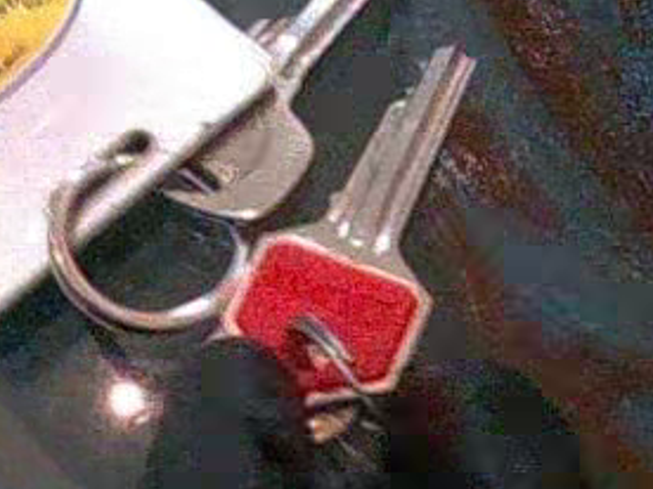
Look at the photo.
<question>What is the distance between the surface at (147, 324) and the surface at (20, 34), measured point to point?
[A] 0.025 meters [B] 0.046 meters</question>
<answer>B</answer>
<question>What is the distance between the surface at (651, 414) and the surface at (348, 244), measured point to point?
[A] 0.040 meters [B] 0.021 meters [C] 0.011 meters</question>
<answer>A</answer>
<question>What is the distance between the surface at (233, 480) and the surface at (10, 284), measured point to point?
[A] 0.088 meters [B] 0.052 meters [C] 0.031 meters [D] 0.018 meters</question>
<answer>B</answer>
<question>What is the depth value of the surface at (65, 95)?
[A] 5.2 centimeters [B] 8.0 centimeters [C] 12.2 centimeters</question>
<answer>C</answer>
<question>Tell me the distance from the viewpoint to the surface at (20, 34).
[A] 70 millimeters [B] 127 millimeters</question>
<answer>B</answer>
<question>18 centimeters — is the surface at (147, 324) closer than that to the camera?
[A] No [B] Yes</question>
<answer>B</answer>
